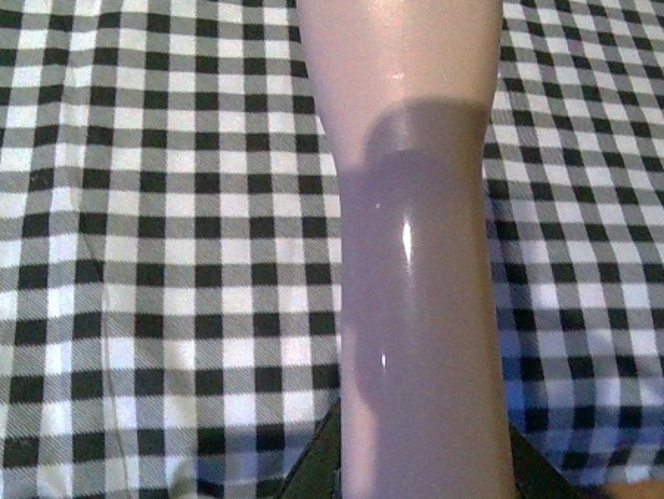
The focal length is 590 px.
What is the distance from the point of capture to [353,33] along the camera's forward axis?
99mm

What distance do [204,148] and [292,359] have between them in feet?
0.330

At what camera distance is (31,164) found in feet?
0.781

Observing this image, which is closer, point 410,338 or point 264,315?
point 410,338

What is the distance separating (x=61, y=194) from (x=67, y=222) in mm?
14

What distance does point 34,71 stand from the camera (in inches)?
10.33

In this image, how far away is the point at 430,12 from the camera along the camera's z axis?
9.6 centimetres

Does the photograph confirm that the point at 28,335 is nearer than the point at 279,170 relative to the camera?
Yes

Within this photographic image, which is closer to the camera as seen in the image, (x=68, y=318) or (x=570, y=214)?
(x=68, y=318)

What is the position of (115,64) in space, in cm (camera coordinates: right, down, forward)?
(-9.6, -8.2, 27.1)

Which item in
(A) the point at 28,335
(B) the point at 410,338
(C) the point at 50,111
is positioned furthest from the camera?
(C) the point at 50,111

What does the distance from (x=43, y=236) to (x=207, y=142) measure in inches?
3.00

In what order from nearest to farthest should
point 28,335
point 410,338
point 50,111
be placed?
point 410,338, point 28,335, point 50,111

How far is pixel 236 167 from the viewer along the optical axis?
0.830 feet

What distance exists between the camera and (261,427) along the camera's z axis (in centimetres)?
20.4

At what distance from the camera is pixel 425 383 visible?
0.075m

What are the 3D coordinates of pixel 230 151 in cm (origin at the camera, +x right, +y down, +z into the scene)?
(-4.3, -4.2, 25.7)

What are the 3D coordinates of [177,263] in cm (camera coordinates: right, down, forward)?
(-5.8, 0.6, 22.5)

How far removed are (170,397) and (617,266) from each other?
0.632 ft

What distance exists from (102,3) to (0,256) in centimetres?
13.8

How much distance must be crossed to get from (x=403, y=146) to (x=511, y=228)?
0.582ft

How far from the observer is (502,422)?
0.077m

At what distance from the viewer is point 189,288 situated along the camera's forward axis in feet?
0.725
